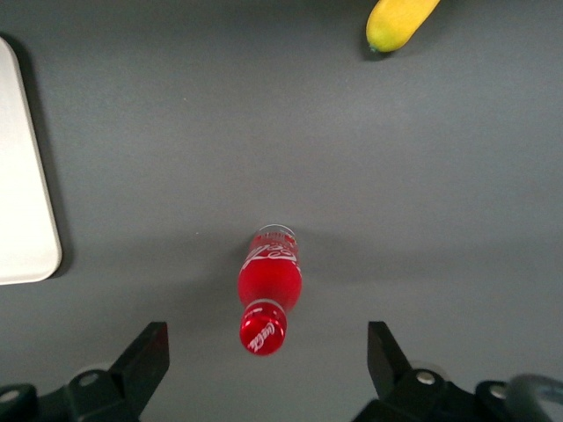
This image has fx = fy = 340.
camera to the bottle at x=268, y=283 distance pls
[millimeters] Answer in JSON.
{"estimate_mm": 230}
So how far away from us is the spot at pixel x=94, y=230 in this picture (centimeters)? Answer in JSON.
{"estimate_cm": 35.8}
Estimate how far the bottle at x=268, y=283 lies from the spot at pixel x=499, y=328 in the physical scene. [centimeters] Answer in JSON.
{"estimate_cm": 30.4}
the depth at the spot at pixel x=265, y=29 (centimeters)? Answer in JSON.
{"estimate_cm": 32.6}
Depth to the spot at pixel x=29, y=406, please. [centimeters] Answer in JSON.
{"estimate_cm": 9.4}
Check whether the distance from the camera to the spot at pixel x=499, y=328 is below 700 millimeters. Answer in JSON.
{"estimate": true}
